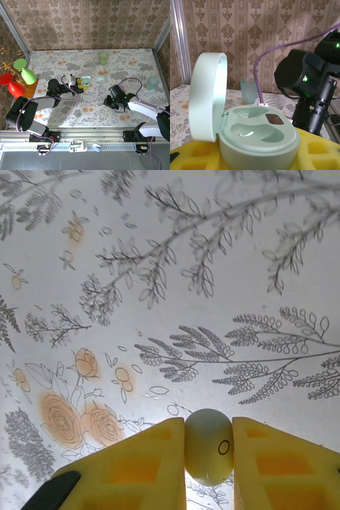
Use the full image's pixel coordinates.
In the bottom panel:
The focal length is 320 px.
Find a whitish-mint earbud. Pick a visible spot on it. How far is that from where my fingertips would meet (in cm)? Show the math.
Where the fingertips would meet: at (208, 435), depth ≈ 9.3 cm
Whitish-mint earbud: at (208, 443), depth ≈ 8.4 cm
Forward = object depth − fingertip depth = 8.4 − 9.3 = -0.9 cm
Right of the fingertips ≈ 0.0 cm
Down from the fingertips ≈ -0.1 cm
Distance = √(forward² + right² + down²) = √((-0.9)² + 0.0² + (-0.1)²) = 0.9 cm
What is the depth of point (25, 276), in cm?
17.9
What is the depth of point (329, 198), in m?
0.09
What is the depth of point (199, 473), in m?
0.09
